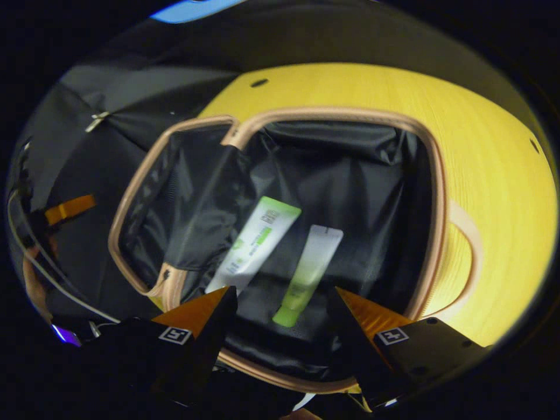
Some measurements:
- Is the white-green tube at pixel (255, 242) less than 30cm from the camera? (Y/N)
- Y
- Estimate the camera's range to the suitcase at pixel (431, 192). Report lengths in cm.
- 12.4cm
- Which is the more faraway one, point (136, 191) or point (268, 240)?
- point (136, 191)
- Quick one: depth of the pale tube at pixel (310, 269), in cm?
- 18.2cm
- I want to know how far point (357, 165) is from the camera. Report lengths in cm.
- 20.4cm
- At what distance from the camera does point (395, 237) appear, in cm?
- 16.2cm
